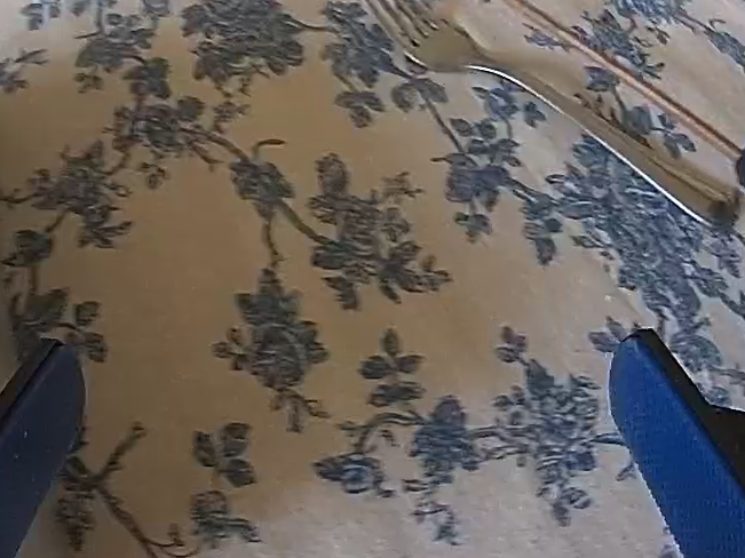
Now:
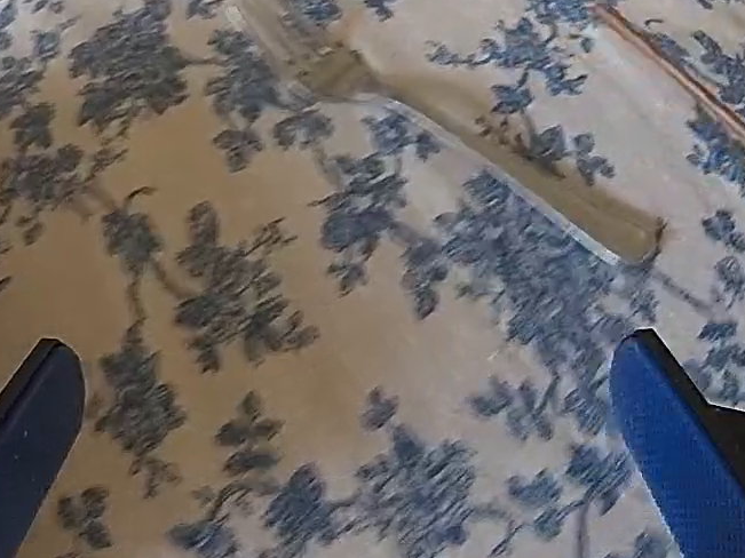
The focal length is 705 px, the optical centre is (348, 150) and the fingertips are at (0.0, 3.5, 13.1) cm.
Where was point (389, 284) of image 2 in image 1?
[511, 234]
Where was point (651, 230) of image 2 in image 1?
[730, 198]
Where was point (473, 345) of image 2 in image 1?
[589, 291]
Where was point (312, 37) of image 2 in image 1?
[420, 13]
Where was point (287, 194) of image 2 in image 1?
[410, 150]
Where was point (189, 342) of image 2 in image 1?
[327, 282]
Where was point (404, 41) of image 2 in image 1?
[503, 23]
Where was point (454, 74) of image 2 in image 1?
[551, 55]
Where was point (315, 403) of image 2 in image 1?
[451, 340]
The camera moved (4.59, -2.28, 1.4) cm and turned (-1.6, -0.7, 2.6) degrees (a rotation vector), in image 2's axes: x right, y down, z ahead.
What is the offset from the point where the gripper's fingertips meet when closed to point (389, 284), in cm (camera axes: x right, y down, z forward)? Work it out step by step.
In image 1: (511, 234)
Lens distortion: small
With the camera's turn undone = (511, 234) rotated by (1.6, 0.7, -2.6) degrees = (523, 207)
Shift in x = 523 - 389 = 134 px
Pixels from centre = 523 - 348 = 175 px
Depth = (focal length * move right - pixels from centre * move ahead) / shift = (705 * 4.59 - 175 * 1.4) / 134 = (3235.95 - 245) / 134 = 2990.95 / 134 = 22.3 cm
Right of the camera = (x - centre x) * depth / focal length = (389 - 348) * 22.3 / 705 = 1.3 cm
Down from the camera = (y - centre y) * depth / focal length = (284 - 150) * 22.3 / 705 = 4.2 cm
From the fingertips = (right, down, depth) - fingertips = (1.3, 4.2, 22.3) - (0.0, 3.5, 13.1) = (1.3, 0.7, 9.2) cm
Between the fingers? no
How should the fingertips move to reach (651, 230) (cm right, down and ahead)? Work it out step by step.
In image 1: (730, 198)
Lens distortion: too large to triangulate
Depth ~ 22.9 cm
Right of the camera ~ 10.6 cm
Down from the camera ~ 2.8 cm
From the fingertips = (right, down, depth) - fingertips = (10.6, 2.8, 22.9) - (0.0, 3.5, 13.1) = (10.6, -0.7, 9.8) cm
Between the fingers? no
